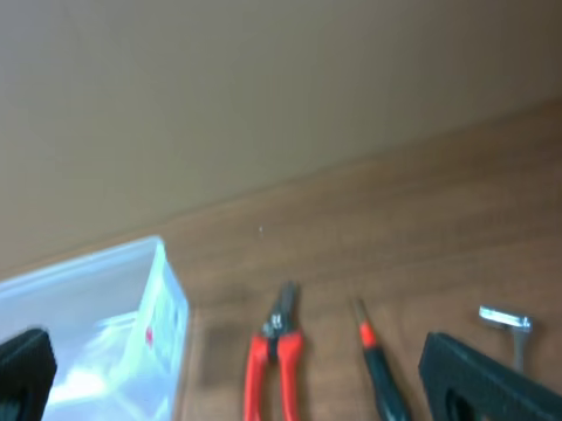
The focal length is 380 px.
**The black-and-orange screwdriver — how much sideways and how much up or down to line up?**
111mm right, 173mm down

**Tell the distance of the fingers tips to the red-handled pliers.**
286mm

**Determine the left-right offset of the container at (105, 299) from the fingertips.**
165mm left

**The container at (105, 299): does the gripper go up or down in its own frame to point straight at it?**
down

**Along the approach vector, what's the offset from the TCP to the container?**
303mm

